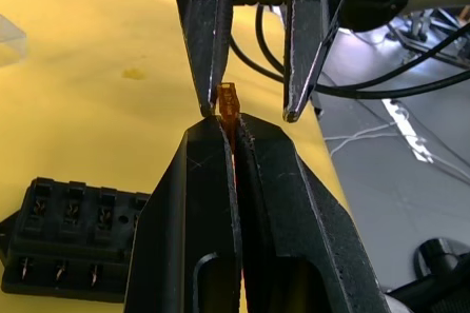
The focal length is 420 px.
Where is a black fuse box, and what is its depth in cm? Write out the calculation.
Location: (64, 247)
Edges: (60, 296), (74, 182)
Span in the image = √((74 − 60)² + (296 − 182)²) = 115 px
True span ≈ 4.9 cm
Distance from the camera = focal length × true span / span in the image = 420 × 4.9 / 115 = 17.9 cm
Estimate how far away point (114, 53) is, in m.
0.355
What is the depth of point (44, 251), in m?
0.172
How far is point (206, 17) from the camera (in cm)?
12.2
